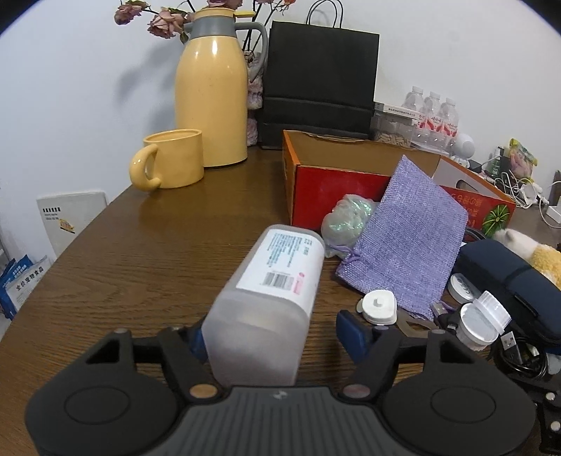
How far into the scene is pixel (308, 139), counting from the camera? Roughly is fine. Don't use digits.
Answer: forty-two centimetres
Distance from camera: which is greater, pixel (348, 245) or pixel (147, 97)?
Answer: pixel (147, 97)
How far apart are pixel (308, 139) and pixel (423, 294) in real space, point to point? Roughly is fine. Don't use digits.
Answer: thirty-four centimetres
